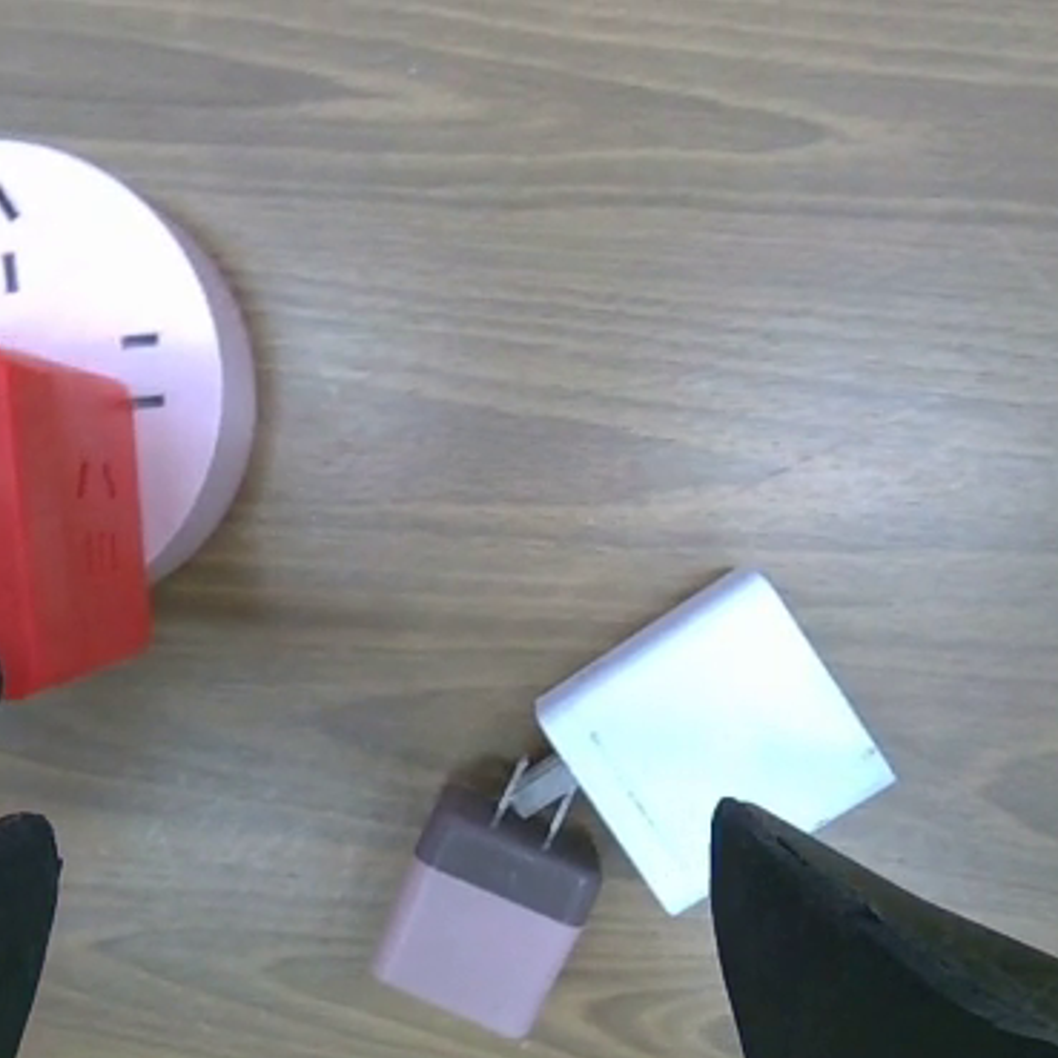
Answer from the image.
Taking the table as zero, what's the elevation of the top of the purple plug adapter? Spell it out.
twenty-seven millimetres

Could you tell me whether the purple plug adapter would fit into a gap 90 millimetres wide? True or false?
true

